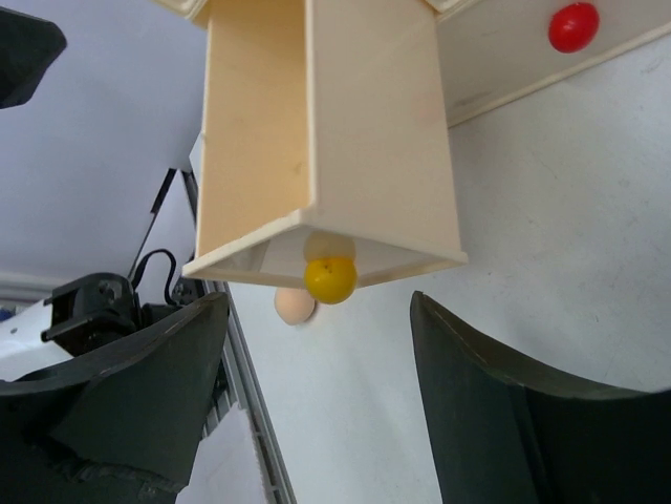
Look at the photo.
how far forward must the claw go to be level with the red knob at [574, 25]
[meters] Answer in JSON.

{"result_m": 0.102}

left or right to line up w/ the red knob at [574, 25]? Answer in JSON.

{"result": "right"}

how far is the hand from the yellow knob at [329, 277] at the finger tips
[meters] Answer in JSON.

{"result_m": 0.013}

